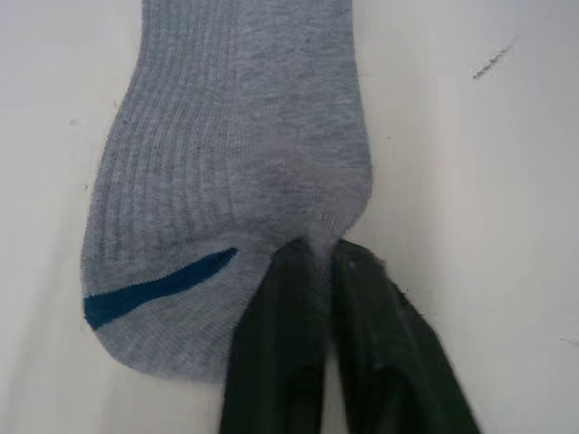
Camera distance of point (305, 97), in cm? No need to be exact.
Depth: 11 centimetres.
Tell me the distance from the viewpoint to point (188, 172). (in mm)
Approximately 104 millimetres.
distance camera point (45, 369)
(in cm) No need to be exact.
10 centimetres.
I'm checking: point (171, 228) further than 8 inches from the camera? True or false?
false
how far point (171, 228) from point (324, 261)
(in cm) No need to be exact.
Approximately 4 centimetres.
